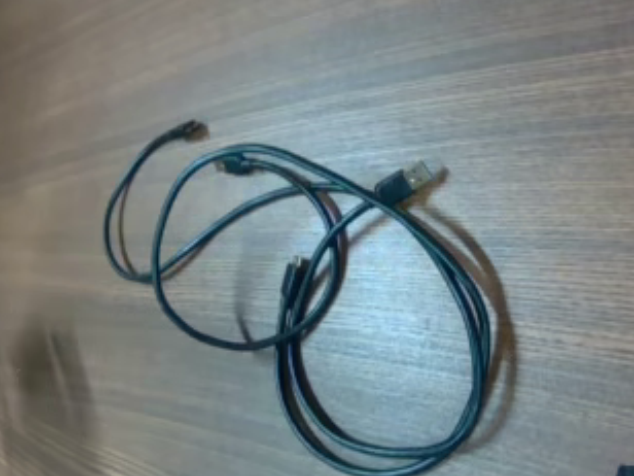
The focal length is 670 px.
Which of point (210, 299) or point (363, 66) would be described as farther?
point (210, 299)

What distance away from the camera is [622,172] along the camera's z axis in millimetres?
317

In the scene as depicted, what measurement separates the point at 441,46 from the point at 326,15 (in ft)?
0.34

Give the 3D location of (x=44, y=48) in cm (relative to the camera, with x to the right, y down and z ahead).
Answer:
(-30.4, -21.1, 73.9)

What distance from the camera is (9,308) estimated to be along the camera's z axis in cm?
67.5

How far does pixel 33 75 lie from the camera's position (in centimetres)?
74.2

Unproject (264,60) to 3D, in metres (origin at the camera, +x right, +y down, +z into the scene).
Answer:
(-0.039, -0.131, 0.496)

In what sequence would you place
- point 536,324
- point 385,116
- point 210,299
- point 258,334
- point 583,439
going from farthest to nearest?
1. point 210,299
2. point 258,334
3. point 385,116
4. point 536,324
5. point 583,439

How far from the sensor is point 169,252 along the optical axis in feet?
1.72

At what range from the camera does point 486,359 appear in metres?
0.34

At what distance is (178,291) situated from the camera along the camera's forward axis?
508mm

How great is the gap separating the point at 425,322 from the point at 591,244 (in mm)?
96

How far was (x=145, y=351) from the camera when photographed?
0.52 m

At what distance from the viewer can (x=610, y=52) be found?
33.2cm

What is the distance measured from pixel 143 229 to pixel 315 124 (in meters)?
0.19

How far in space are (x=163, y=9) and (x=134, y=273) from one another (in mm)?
240

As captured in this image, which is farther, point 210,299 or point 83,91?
point 83,91

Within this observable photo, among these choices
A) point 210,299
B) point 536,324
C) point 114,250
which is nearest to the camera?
point 536,324

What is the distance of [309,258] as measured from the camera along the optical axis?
0.43 m

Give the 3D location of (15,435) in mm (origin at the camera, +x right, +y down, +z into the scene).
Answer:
(-287, 188, 622)

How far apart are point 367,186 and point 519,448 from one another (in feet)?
0.57

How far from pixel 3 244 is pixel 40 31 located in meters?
0.25
